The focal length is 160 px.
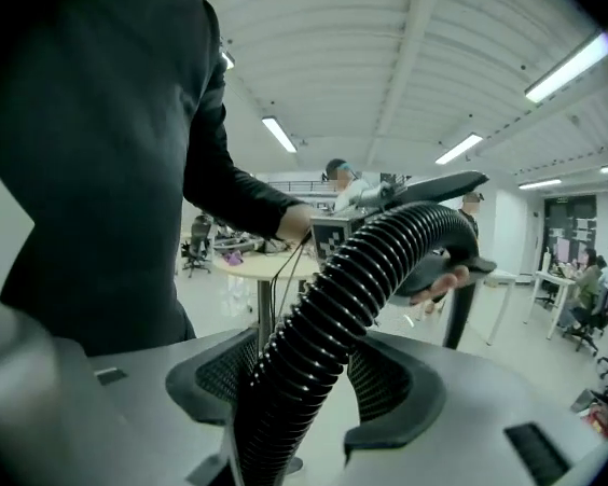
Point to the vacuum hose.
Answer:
(358, 279)

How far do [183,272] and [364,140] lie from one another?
4625mm

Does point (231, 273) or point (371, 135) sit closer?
point (231, 273)

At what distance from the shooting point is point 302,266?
3.580 ft

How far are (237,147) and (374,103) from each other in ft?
10.252

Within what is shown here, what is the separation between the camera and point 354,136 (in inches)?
113.88

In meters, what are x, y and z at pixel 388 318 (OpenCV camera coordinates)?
(1.037, 0.913, 1.754)

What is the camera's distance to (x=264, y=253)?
4.747 ft

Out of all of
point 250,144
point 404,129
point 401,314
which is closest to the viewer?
point 401,314

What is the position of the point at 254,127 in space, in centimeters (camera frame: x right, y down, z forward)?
(-94.5, -226.6, 276.6)

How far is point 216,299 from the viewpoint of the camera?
2023 mm

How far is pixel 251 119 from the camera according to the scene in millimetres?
2483

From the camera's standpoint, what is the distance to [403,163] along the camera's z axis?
3.654 meters

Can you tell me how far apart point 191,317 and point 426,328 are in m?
2.682

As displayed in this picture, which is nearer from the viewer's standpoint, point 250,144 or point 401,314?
point 401,314

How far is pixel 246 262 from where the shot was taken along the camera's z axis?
3.670 ft

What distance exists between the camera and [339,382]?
91.9 centimetres

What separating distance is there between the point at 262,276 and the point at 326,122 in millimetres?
2947
